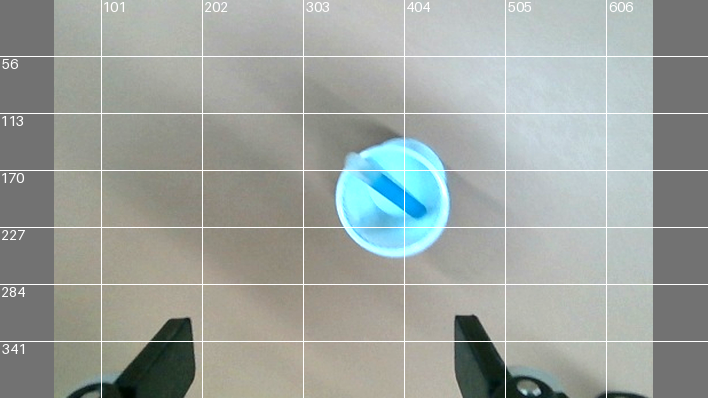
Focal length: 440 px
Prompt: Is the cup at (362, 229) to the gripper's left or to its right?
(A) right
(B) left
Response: A

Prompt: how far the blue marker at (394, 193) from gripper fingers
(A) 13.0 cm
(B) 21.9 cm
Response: B

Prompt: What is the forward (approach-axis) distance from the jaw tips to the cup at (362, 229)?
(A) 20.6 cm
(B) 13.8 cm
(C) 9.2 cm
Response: A

